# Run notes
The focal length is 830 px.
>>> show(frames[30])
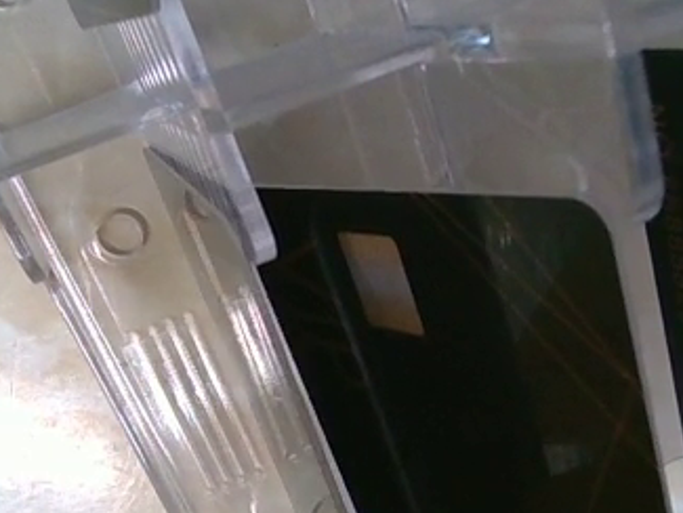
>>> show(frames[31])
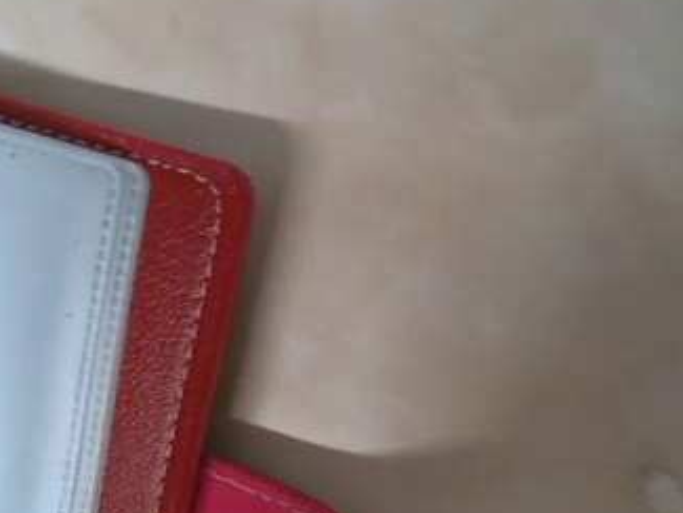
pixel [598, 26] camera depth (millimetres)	102
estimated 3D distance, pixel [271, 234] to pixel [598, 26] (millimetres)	50
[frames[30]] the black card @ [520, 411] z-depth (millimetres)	76
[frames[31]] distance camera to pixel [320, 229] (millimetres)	115
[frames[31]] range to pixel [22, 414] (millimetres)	116
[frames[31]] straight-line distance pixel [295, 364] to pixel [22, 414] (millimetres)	39
